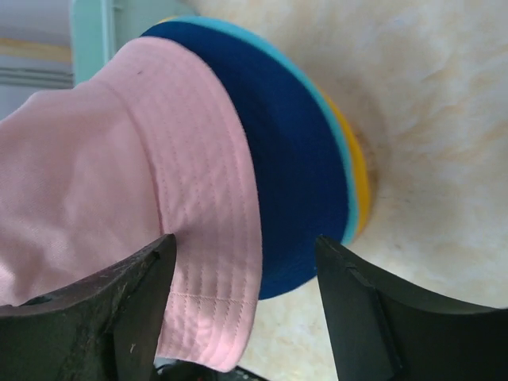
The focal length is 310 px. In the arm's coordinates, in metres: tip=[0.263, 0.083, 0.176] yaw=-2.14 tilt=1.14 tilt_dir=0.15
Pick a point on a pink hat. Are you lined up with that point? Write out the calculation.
Pink hat: pixel (131, 156)
Going straight down, the gripper lands at: (246, 235)
Offset right in the image: about -0.038 m
Offset up in the image: about 0.037 m
Image right, in the arm's axes = (cos(yaw), sin(yaw)) = (cos(-2.14), sin(-2.14)) = (-0.539, -0.842)
Image up, in the arm's axes = (-sin(yaw), cos(yaw)) = (0.842, -0.539)
Move = offset right * image right + offset up * image up = -0.038 * (-0.539, -0.842) + 0.037 * (0.842, -0.539) = (0.052, 0.012) m
Goal = tip + move = (0.263, 0.083) + (0.052, 0.012) = (0.315, 0.095) m
Length of the move = sqrt(0.052^2 + 0.012^2) = 0.053 m
Lined up (within 0.02 m)? 0.053 >= 0.02, so no
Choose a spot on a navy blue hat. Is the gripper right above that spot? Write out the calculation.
Navy blue hat: pixel (311, 172)
Going straight down, the gripper lands at: (246, 235)
Offset right in the image: about -0.003 m
Offset up in the image: about 0.029 m
Image right, in the arm's axes = (cos(yaw), sin(yaw)) = (cos(-2.14), sin(-2.14)) = (-0.539, -0.842)
Image up, in the arm's axes = (-sin(yaw), cos(yaw)) = (0.842, -0.539)
Move = offset right * image right + offset up * image up = -0.003 * (-0.539, -0.842) + 0.029 * (0.842, -0.539) = (0.026, -0.013) m
Goal = tip + move = (0.263, 0.083) + (0.026, -0.013) = (0.289, 0.070) m
Length of the move = sqrt(0.026^2 + (-0.013)^2) = 0.029 m
Lined up (within 0.02 m)? 0.029 >= 0.02, so no
